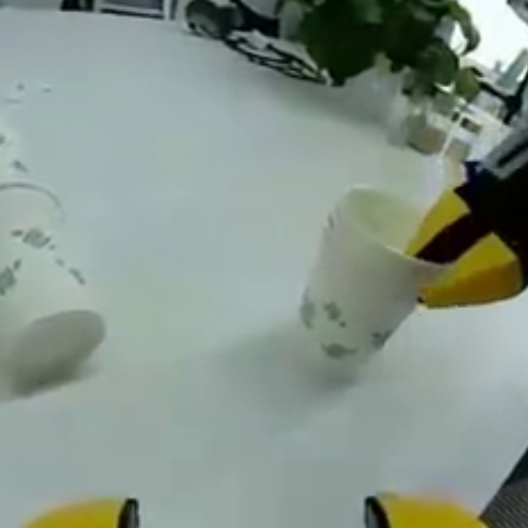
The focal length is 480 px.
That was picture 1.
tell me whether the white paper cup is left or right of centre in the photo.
right
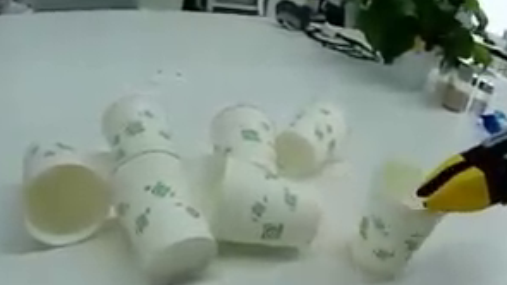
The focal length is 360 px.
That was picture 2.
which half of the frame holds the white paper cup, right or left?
left
